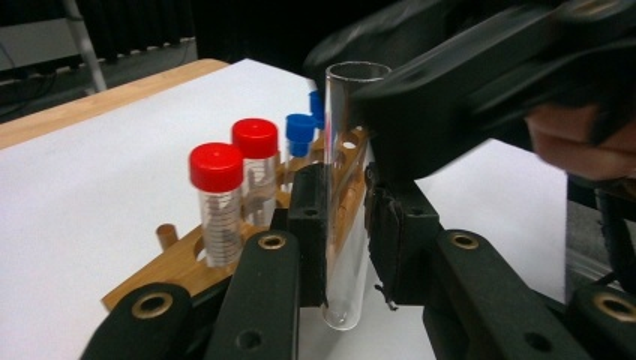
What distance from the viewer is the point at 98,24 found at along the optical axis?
1.884m

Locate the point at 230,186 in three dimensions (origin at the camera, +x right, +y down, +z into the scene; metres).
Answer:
(-0.034, 0.002, 0.125)

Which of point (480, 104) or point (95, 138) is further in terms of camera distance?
point (95, 138)

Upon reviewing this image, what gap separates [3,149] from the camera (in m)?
0.324

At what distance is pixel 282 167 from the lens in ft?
0.645

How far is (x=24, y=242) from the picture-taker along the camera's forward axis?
0.242 m

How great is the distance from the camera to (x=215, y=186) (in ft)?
0.400

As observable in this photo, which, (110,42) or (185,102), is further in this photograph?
(110,42)

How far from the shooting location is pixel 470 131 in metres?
0.068

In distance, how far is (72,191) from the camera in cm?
28.7

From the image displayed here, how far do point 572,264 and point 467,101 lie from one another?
132.6 cm

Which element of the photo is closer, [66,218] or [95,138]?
[66,218]

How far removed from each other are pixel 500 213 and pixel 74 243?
0.368 metres

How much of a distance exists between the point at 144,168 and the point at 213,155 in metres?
0.235

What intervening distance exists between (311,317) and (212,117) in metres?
0.285

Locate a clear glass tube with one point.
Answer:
[345, 186]

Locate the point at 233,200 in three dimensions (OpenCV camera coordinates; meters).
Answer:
(-0.034, 0.008, 0.132)

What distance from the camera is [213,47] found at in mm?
1421
